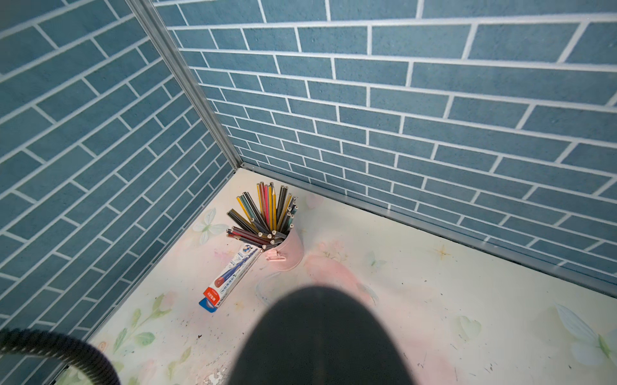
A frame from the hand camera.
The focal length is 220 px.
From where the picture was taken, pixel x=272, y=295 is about 494 mm away.
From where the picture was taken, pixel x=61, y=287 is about 491 mm away.
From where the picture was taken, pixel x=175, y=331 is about 486 mm away.
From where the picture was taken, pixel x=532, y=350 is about 366 mm away.
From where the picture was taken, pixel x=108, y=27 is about 450 mm away.
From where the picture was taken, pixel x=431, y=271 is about 464 mm away.
